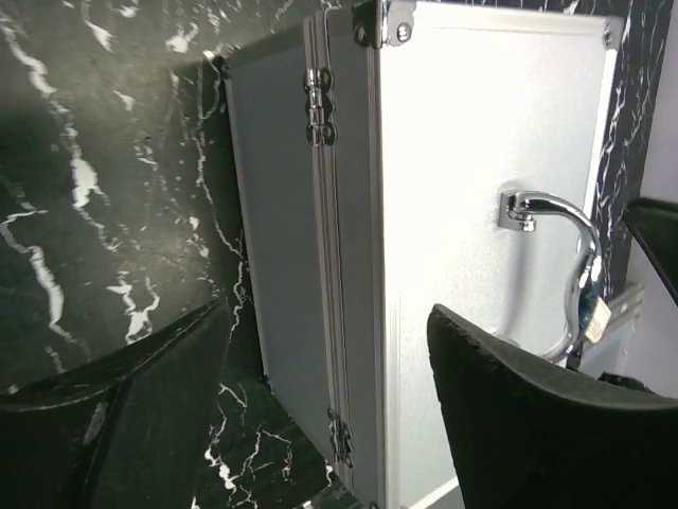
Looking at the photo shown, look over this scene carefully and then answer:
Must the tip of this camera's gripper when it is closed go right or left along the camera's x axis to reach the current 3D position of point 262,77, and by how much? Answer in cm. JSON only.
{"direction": "left", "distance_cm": 3.4}

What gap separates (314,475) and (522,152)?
36.0cm

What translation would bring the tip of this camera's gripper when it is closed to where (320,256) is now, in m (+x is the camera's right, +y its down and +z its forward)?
(-0.003, -0.020, 0.051)

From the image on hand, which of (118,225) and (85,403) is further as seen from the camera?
(118,225)

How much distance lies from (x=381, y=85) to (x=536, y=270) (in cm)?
14.5

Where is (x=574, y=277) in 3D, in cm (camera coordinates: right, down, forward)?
(12.0, 1.0, 20.2)

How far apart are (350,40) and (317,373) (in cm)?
17.4

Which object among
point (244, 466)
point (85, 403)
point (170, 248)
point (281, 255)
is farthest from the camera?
point (244, 466)

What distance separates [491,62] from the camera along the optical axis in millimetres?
166

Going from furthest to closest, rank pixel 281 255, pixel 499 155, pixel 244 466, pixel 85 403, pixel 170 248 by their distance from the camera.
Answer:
1. pixel 244 466
2. pixel 170 248
3. pixel 281 255
4. pixel 499 155
5. pixel 85 403

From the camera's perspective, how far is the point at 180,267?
0.283m

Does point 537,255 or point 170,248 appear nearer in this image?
point 537,255

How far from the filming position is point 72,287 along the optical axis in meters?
0.251

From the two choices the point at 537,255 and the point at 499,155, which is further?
the point at 537,255

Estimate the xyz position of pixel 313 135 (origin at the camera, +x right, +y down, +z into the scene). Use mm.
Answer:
(-8, -53, 179)

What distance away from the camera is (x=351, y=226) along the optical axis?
0.174m

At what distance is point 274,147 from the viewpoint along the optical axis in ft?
0.717

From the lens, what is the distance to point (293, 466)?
39.1cm

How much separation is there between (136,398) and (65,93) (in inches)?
8.45

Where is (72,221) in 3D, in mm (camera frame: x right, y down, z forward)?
(-152, -21, 242)

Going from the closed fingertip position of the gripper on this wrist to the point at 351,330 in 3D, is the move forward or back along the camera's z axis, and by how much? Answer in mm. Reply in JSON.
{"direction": "forward", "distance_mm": 46}

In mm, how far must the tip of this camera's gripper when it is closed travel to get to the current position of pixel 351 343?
55

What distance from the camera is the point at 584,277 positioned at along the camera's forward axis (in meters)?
0.200

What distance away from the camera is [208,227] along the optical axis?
0.286 metres

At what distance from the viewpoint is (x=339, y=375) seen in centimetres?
21.6

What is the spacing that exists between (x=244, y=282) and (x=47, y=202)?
0.134m

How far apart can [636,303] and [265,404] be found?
708 millimetres
